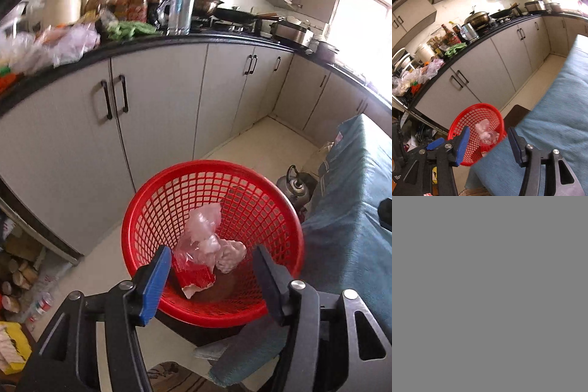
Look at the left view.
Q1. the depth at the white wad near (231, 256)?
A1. 11.7 inches

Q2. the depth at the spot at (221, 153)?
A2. 47.9 inches

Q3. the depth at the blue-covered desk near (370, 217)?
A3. 5.5 inches

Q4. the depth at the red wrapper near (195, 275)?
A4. 11.3 inches

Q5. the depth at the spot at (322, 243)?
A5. 6.6 inches

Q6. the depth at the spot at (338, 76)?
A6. 36.2 inches

